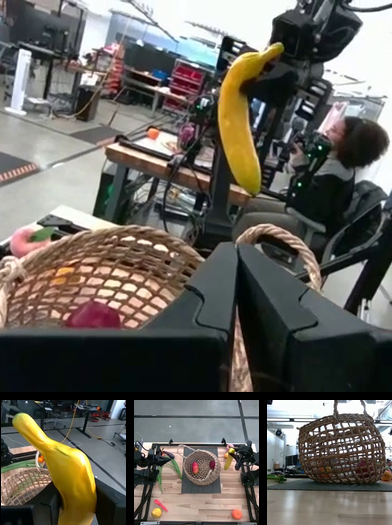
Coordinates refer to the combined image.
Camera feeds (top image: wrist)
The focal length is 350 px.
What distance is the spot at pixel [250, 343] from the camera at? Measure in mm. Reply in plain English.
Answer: The z-distance from the camera to the spot at pixel [250, 343] is 86 mm.
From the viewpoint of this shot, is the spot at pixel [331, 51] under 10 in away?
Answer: no
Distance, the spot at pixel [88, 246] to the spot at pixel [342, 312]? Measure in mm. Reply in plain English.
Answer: The Euclidean distance from the spot at pixel [88, 246] to the spot at pixel [342, 312] measures 394 mm.
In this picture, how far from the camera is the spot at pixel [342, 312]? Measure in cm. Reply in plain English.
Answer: Seen from the camera, the spot at pixel [342, 312] lies at a depth of 6.4 cm.
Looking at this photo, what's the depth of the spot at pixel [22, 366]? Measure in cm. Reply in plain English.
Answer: The distance from the camera to the spot at pixel [22, 366] is 3.6 cm.
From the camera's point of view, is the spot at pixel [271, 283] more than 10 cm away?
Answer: no
